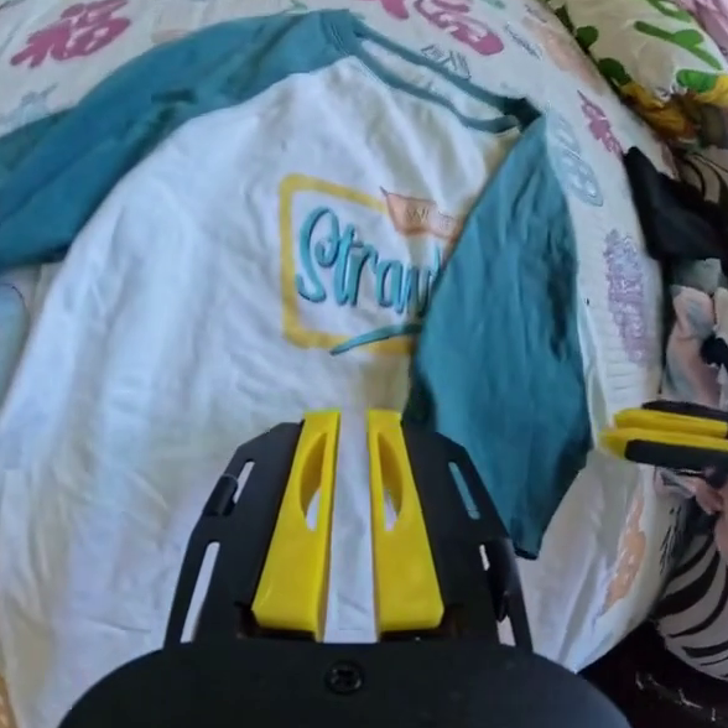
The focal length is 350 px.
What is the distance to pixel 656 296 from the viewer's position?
0.414m

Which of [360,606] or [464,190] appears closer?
[360,606]

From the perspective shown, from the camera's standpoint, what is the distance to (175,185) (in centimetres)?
19.7

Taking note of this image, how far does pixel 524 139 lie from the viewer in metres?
0.300

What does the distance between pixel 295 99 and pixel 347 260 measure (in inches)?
6.13

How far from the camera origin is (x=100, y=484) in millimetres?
171

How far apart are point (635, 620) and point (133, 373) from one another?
74.0 centimetres

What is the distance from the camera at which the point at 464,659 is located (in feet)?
0.139

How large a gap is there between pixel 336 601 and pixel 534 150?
0.448 meters

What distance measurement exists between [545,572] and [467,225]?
333 millimetres

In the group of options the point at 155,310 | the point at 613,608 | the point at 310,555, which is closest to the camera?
the point at 310,555

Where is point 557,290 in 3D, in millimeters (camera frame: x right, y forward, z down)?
(179, 293, -72)

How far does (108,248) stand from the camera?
181 mm

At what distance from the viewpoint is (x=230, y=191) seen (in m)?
0.218

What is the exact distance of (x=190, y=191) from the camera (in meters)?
0.204

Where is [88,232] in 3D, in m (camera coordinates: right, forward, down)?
(-0.173, 0.172, -0.089)

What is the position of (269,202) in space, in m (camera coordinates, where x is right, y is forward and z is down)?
(-0.064, 0.224, -0.113)

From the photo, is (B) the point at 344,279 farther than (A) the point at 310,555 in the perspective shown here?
Yes

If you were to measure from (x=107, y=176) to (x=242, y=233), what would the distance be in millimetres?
112

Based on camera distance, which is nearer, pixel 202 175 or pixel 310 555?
pixel 310 555

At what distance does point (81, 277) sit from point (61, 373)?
6.2 cm

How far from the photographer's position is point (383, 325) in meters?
0.238

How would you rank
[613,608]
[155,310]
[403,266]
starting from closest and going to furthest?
[155,310] < [403,266] < [613,608]
